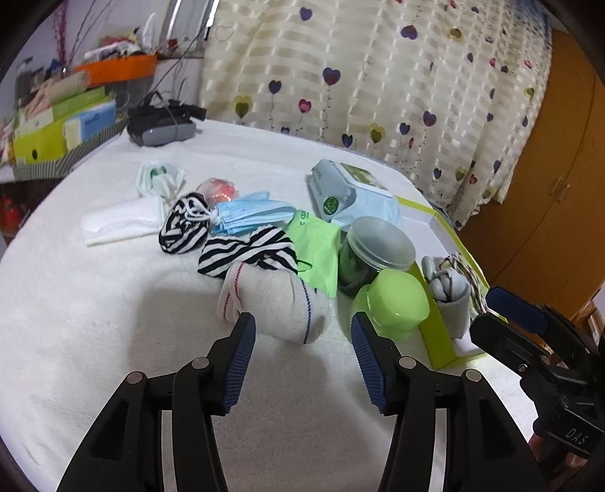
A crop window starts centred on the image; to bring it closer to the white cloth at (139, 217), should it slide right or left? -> left
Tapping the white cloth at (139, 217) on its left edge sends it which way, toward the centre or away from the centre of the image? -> toward the centre
